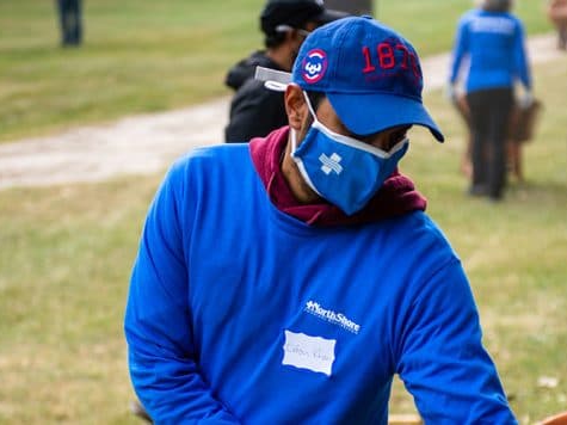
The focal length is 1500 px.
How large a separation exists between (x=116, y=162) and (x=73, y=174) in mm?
935

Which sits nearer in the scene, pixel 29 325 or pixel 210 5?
pixel 29 325

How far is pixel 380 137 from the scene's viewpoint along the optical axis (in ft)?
9.00

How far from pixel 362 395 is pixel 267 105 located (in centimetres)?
248

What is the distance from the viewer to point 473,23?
13.4 meters

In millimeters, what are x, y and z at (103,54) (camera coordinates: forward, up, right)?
(27943, 2932, -3336)

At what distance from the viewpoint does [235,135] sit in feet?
17.2

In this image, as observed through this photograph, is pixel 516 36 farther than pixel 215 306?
Yes

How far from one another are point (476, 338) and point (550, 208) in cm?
1068

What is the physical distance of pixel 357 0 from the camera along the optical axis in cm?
1124

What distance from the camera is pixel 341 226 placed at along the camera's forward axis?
9.21ft

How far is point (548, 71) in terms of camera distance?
25.4 m

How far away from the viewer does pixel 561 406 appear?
6903 millimetres

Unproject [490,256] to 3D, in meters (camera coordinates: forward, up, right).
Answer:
(11.00, -0.32, 1.52)

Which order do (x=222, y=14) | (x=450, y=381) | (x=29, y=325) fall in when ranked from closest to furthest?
(x=450, y=381)
(x=29, y=325)
(x=222, y=14)

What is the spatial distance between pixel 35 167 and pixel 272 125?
37.9 feet

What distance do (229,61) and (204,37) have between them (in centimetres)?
491

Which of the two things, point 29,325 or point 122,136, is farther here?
point 122,136

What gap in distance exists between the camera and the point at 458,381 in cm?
270

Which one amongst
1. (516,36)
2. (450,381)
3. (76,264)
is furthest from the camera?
(516,36)

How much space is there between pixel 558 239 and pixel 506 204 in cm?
191

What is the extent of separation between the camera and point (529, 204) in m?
13.5

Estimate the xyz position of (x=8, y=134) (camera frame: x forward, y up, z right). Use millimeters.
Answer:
(19458, 1006, -3528)
